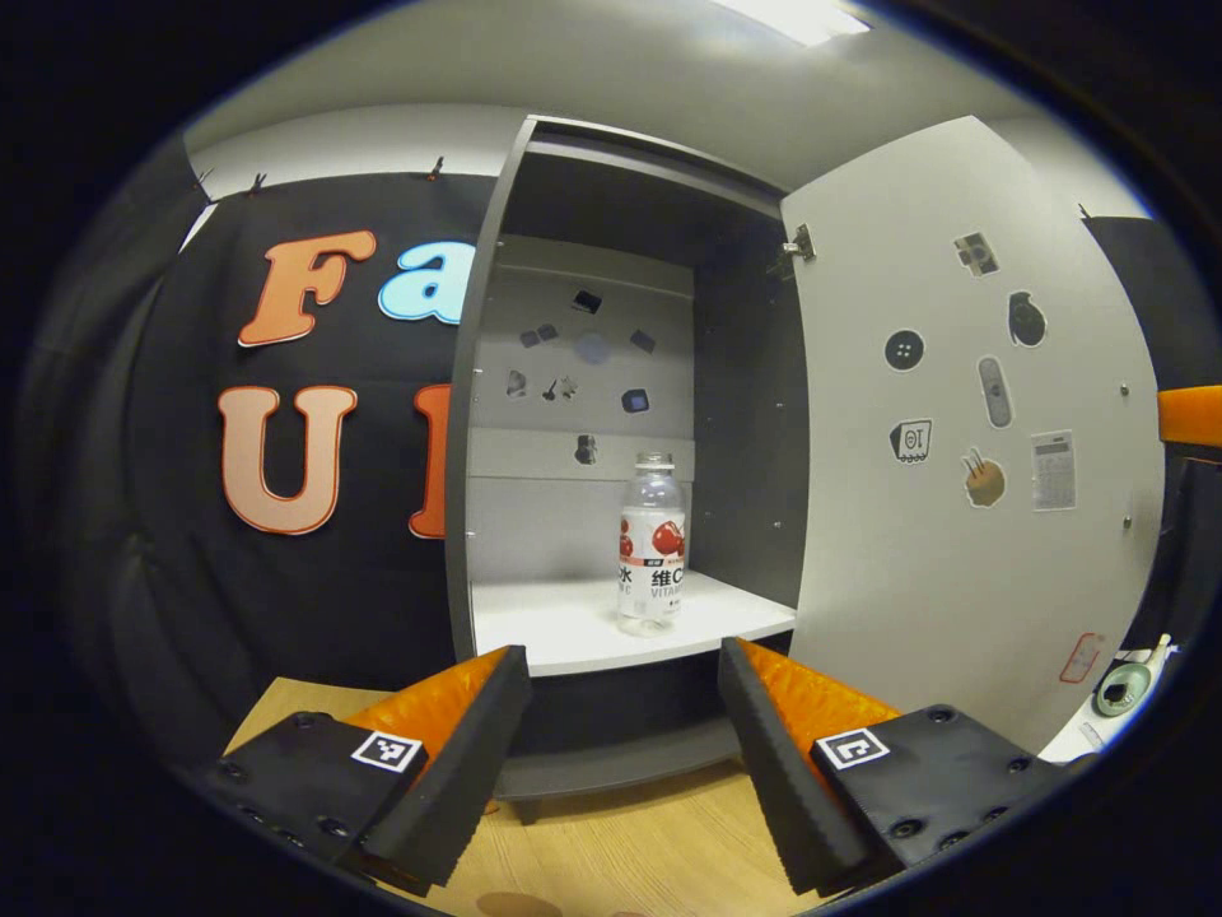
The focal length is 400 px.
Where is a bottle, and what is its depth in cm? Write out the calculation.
Pixel: (654, 504)
Edges: (620, 544), (685, 544)
Span in the image = 685 - 620 = 65 px
Physical span ~ 6.4 cm
Distance = focal length * physical span / span in the image = 400 * 6.4 / 65 = 39.4 cm
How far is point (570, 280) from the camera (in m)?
0.633
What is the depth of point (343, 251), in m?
0.617
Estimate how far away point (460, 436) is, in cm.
26.3
